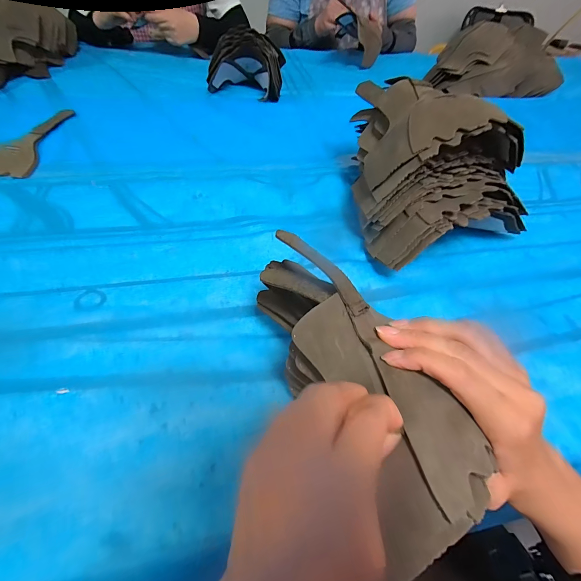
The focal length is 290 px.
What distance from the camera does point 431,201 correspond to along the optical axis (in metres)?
0.329

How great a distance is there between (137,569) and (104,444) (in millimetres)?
84

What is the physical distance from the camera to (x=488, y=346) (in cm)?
20.3

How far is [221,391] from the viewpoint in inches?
10.10

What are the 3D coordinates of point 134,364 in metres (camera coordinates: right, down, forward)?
(-0.141, 0.066, 0.263)

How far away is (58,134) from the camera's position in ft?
1.572

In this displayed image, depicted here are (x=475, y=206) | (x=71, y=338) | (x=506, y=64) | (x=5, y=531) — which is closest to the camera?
(x=5, y=531)

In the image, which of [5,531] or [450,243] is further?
[450,243]

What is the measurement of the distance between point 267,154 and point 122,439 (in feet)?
1.491

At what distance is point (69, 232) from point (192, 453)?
12.06 inches

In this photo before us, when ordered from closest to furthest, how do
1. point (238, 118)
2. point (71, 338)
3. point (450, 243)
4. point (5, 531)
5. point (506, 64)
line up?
point (5, 531)
point (71, 338)
point (450, 243)
point (238, 118)
point (506, 64)

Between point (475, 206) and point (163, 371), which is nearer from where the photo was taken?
point (163, 371)

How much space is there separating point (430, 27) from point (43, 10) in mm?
1780

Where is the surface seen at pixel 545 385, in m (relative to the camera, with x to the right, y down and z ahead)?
(0.245, 0.091, 0.281)

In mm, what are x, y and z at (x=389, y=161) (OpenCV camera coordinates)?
(111, -145, 329)

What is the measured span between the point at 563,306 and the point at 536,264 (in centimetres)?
7.0

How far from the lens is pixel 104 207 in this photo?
0.389 m

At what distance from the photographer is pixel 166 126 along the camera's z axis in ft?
1.709

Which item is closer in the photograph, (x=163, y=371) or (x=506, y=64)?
(x=163, y=371)

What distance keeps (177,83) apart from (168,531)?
78.4 centimetres

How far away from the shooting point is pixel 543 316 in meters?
0.329

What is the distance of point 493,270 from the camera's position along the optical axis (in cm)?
36.8

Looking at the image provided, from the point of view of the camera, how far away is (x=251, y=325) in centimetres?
29.8
